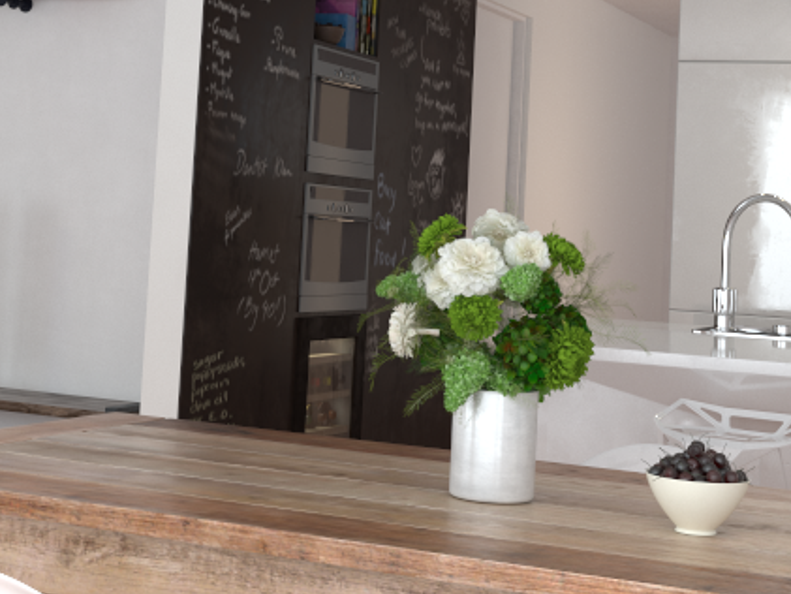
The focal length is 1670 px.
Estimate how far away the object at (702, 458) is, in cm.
237.4
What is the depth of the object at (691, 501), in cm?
237.0
